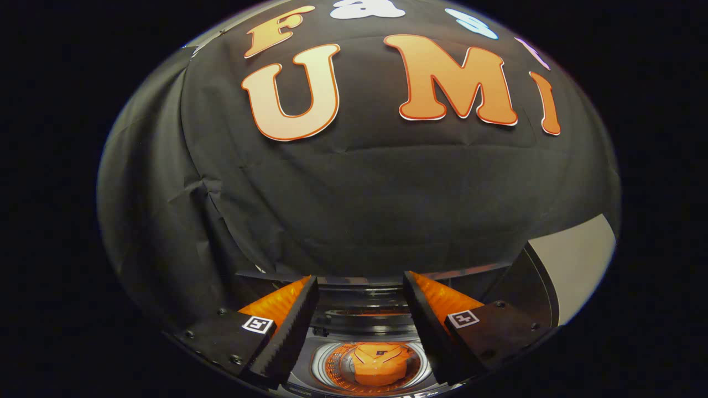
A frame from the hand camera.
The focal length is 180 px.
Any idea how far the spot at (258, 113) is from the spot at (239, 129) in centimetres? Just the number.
10.1
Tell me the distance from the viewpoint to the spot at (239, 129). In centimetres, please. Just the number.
43.4
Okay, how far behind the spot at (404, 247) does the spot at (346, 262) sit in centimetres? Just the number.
8.9
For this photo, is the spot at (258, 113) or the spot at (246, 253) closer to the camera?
spot at (258, 113)
